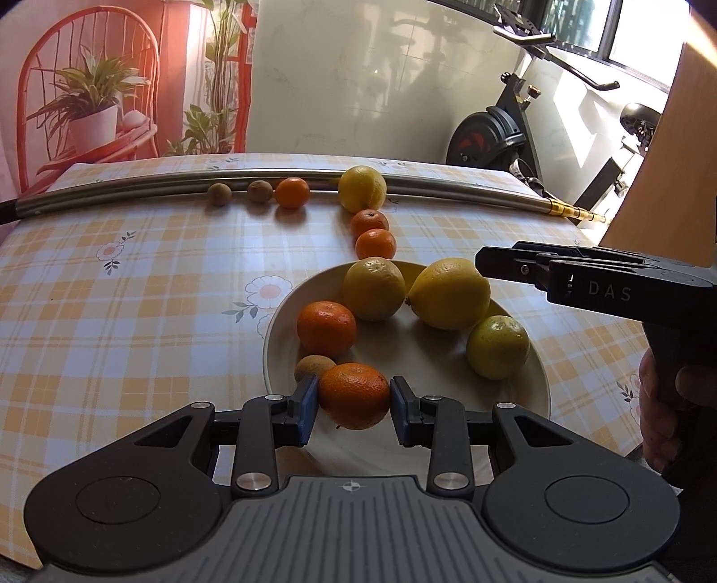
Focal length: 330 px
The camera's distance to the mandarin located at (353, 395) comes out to 14 cm.
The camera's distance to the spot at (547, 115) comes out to 113 cm.
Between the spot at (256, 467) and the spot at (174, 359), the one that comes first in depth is the spot at (256, 467).
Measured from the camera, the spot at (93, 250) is 26 cm away.
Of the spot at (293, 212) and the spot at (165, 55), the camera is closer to the spot at (293, 212).
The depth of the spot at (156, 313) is 23 cm.
